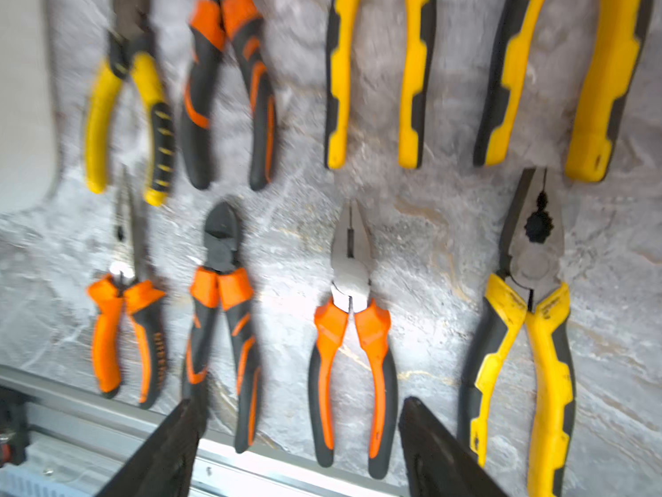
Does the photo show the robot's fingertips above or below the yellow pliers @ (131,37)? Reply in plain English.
In the photo, the robot's fingertips are below the yellow pliers @ (131,37).
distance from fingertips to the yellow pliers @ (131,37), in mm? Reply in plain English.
Roughly 219 millimeters.
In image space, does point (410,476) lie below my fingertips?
Yes.
